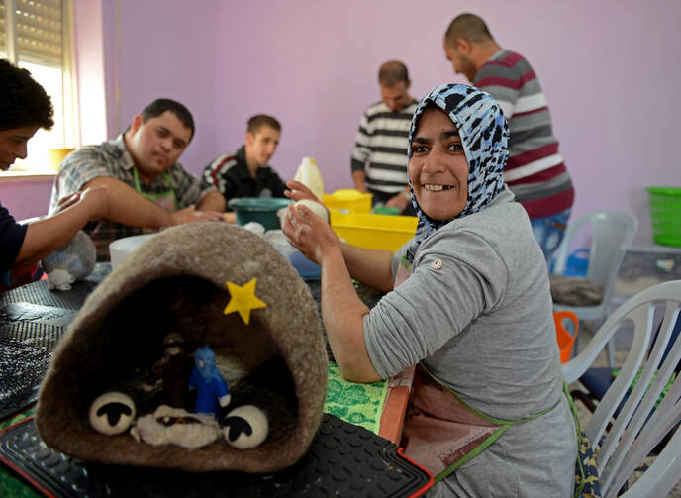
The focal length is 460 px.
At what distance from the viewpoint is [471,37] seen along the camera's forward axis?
2.10 m

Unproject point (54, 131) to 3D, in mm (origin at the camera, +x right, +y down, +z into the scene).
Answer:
(-1827, -754, 2973)

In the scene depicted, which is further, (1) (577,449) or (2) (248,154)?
(2) (248,154)

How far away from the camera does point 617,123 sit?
10.7ft

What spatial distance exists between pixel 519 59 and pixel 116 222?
1766 millimetres

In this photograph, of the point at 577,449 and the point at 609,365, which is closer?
the point at 577,449

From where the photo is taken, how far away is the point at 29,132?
1.24m

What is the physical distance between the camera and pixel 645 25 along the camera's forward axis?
10.2ft

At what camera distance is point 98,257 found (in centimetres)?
158

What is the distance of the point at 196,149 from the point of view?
4.09 metres

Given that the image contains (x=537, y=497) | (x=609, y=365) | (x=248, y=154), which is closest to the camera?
(x=537, y=497)

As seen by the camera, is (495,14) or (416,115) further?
(495,14)

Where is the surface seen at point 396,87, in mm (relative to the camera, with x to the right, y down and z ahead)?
(366, -1056, 3041)

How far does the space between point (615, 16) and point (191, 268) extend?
371 centimetres

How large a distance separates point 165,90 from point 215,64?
806 mm

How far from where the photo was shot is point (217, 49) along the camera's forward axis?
13.7 feet

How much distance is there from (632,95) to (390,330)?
3330 millimetres

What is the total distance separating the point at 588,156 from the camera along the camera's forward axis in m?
3.36

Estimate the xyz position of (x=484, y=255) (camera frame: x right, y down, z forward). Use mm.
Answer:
(239, 11, 771)

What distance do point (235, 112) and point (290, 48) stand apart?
76cm

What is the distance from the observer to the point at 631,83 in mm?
3199

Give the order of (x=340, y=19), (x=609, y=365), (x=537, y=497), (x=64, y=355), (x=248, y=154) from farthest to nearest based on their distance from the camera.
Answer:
(x=340, y=19) > (x=248, y=154) > (x=609, y=365) > (x=537, y=497) > (x=64, y=355)

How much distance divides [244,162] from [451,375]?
2505mm
